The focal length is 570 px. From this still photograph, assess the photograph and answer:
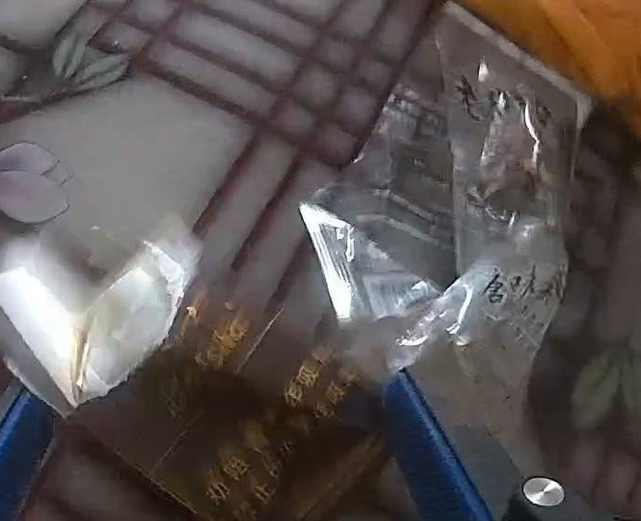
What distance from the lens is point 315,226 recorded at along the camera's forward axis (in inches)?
6.23

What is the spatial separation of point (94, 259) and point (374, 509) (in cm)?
10.3

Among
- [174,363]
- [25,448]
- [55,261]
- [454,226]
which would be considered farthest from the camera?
[454,226]

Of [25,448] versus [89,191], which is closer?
[25,448]

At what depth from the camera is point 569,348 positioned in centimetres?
16.6

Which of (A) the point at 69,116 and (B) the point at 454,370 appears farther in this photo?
(A) the point at 69,116

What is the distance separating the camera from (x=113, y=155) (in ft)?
0.518

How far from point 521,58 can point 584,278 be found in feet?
0.246

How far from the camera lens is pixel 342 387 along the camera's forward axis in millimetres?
122

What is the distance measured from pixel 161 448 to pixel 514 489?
2.85 inches

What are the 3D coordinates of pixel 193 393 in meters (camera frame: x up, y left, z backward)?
(-0.028, 0.026, -0.117)

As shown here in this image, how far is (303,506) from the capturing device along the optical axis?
4.72 inches

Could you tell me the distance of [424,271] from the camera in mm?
164

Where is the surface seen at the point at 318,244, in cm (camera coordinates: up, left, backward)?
(0.4, 0.1, -15.5)

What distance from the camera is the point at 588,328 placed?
0.556 ft

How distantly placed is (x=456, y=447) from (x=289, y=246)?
0.081 meters

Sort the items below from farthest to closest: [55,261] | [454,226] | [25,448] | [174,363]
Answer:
[454,226]
[55,261]
[174,363]
[25,448]

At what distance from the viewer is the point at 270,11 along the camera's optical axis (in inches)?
7.22

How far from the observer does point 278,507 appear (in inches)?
4.67

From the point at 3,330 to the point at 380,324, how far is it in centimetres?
10.0

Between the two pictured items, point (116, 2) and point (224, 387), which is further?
point (116, 2)

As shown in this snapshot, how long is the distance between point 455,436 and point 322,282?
70mm

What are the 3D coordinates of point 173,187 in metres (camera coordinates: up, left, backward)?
(0.021, 0.042, -0.158)
